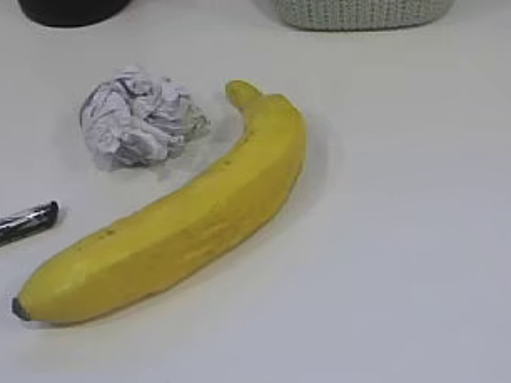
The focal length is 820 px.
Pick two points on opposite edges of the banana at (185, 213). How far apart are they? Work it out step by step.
Physical span ≈ 16.6 cm
Edge pixels: (72, 324), (295, 107)
Span in pixels = sqrt((295 - 72)^2 + (324 - 107)^2) = 311 px
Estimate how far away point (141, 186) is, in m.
0.46
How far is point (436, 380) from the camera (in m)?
0.38
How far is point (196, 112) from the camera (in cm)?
46.7
